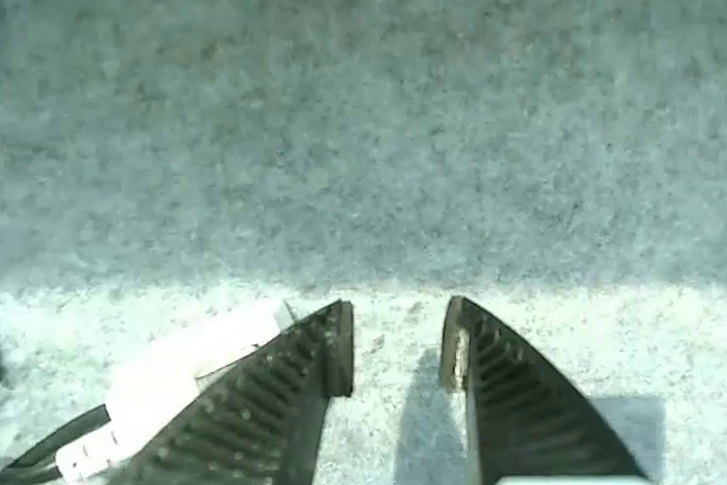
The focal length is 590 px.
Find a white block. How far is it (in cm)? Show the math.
Position in the image: (179, 376)
Edges: (58, 467), (261, 298)
Size in the image = sqrt((261 - 58)**2 + (467 - 298)**2) = 264 px
Real size ~ 8.1 cm
Depth = focal length * real size / size in the image = 590 * 8.1 / 264 = 18.1 cm
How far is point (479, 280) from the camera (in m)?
0.178
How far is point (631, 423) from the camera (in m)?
0.185
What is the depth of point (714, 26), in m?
0.170
